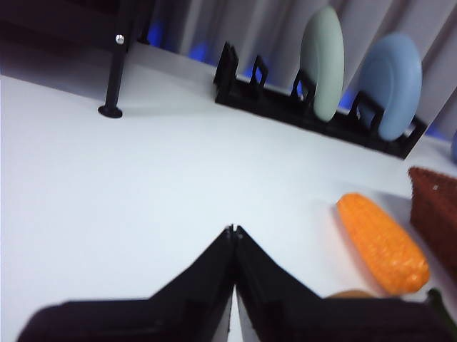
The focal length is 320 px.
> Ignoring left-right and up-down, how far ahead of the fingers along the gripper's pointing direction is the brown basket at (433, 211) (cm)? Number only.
23.1
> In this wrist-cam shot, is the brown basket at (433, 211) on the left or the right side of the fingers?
right
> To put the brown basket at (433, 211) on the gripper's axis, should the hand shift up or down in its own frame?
down
